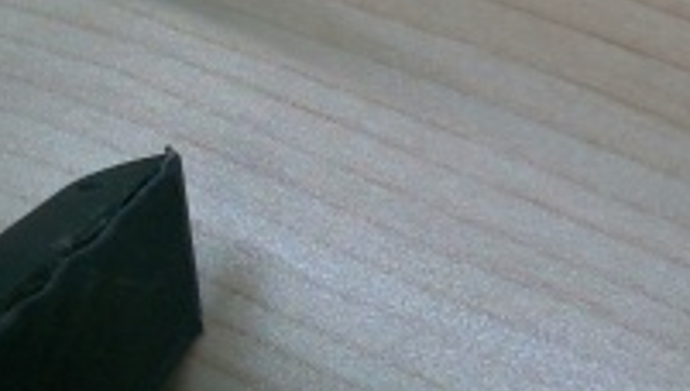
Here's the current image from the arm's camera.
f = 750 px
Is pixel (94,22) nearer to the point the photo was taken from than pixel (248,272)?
No.
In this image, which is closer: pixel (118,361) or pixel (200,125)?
Pixel (118,361).
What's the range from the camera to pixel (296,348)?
10 centimeters.
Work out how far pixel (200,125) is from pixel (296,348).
4 centimeters.
